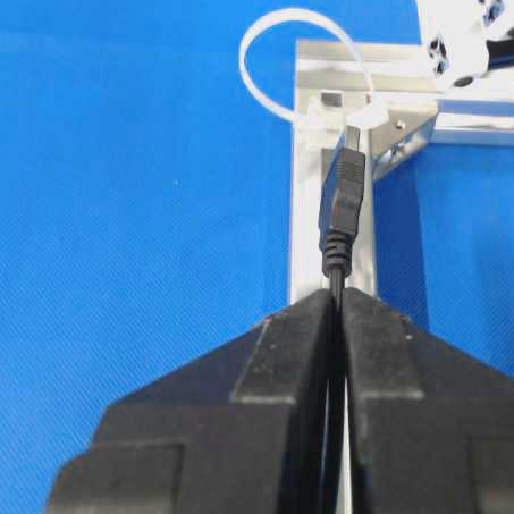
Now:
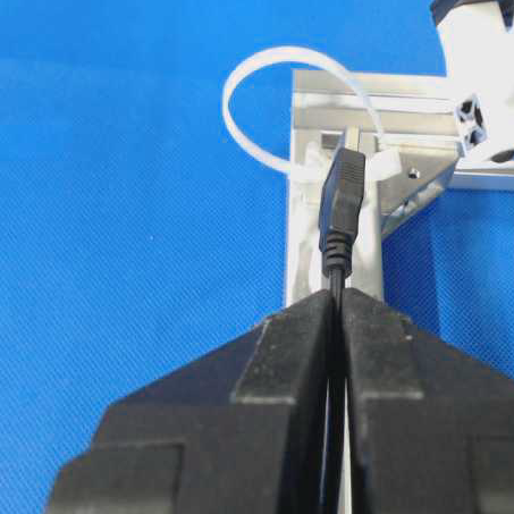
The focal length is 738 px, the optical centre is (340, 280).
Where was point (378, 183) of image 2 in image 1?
[369, 131]
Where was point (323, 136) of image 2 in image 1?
[324, 94]
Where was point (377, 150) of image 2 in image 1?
[368, 102]
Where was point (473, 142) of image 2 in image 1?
[440, 71]
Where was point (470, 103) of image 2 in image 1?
[436, 41]
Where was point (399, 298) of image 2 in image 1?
[389, 233]
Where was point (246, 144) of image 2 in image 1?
[258, 95]
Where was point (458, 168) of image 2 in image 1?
[439, 123]
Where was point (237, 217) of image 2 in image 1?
[249, 166]
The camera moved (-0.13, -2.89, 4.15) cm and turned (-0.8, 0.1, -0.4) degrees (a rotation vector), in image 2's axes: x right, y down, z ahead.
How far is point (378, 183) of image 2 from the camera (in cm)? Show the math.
Match in image 1: (369, 131)
Lens distortion: small
Without the rotation = (369, 131) rotated by (0.8, -0.1, 0.4) degrees = (369, 120)
Shift in y = 120 - 183 = -63 px
Pixels from centre = 120 - 280 = -160 px
Depth = (focal length * move down - pixels from centre * move ahead) / shift = (738 * (-2.89) - (-160) * 4.15) / (-63) = (-2132.82 - (-664)) / (-63) = -1468.82 / (-63) = 23.3 cm
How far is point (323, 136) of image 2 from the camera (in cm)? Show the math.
Match in image 1: (324, 94)
Lens distortion: small
Without the rotation = (324, 94) rotated by (0.8, -0.1, 0.4) degrees = (324, 83)
Shift in y = 83 - 136 = -53 px
Pixels from centre = 83 - 280 = -197 px
Depth = (focal length * move down - pixels from centre * move ahead) / shift = (738 * (-2.89) - (-197) * 4.15) / (-53) = (-2132.82 - (-817.55)) / (-53) = -1315.27 / (-53) = 24.8 cm
